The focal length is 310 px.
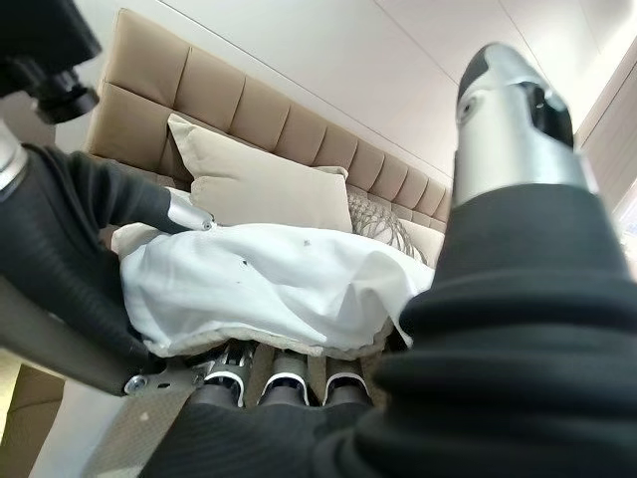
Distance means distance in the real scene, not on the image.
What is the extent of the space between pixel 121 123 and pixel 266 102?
47.6 centimetres

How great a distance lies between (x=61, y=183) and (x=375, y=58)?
155.0 cm

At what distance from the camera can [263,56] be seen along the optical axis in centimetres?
117.1

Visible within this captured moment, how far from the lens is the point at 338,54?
1.30 metres

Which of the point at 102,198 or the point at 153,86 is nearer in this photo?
the point at 102,198

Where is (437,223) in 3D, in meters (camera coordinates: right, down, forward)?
(0.711, -0.116, 1.813)

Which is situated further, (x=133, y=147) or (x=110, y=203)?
(x=133, y=147)

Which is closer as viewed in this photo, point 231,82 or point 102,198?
point 102,198

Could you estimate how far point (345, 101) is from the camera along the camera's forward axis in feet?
4.64

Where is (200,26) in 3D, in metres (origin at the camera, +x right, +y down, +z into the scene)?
(-0.394, -0.732, 1.038)

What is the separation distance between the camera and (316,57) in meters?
1.27

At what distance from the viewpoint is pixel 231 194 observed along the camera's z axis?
2.967 feet

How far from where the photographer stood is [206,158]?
0.98 m

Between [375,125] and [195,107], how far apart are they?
0.89 m

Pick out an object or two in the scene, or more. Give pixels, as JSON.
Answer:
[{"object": "bunched cloth", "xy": [270, 289]}]

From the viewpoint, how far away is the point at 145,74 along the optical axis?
0.93 metres

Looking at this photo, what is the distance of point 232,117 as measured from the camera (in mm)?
1085

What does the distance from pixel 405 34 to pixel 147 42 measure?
3.575 ft
